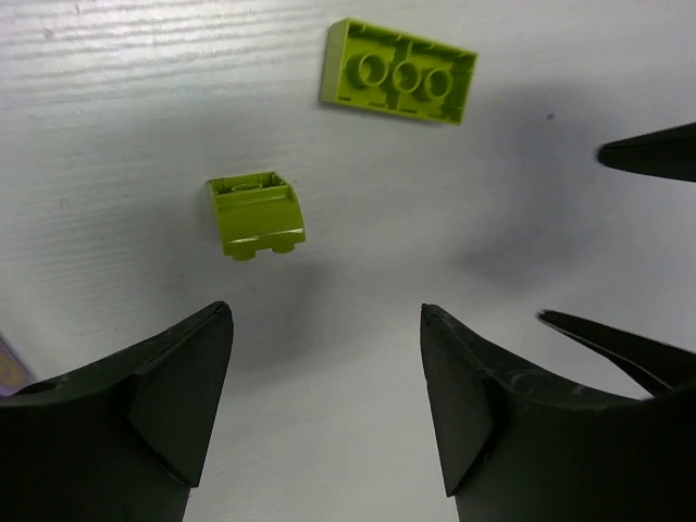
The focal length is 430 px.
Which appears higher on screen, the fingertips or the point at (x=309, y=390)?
the fingertips

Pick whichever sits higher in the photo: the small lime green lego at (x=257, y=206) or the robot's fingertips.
the small lime green lego at (x=257, y=206)

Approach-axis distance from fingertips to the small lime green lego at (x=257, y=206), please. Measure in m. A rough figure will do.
0.04

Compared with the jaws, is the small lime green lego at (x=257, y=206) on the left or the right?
left

